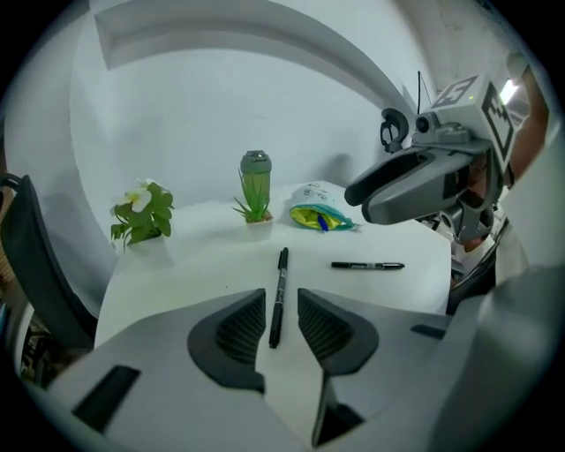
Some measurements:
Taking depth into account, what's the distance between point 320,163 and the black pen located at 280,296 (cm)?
Looks like 73.4cm.
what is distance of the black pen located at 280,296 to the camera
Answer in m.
Its depth is about 0.150m.
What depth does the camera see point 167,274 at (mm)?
Point 167,274 sits about 171mm away.
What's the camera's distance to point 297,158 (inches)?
Somewhere near 24.2in.
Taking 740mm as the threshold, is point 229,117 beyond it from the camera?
No.
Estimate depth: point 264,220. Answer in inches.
Roughly 9.1in from the viewpoint.
